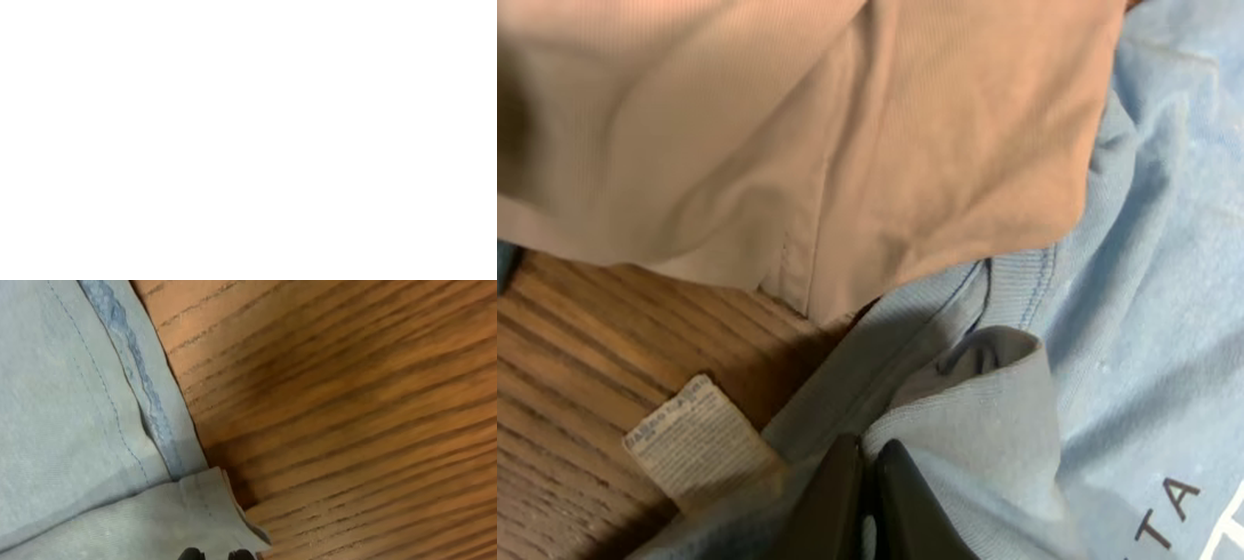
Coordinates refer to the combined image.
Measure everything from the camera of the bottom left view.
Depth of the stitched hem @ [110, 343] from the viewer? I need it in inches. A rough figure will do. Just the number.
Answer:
5
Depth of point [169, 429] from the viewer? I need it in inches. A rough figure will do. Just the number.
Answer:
5
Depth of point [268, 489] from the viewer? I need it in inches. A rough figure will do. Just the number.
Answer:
6
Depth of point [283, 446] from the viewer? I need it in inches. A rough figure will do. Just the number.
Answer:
5
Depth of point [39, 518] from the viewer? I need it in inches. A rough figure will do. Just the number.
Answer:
6
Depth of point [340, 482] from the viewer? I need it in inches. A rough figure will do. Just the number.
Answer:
6
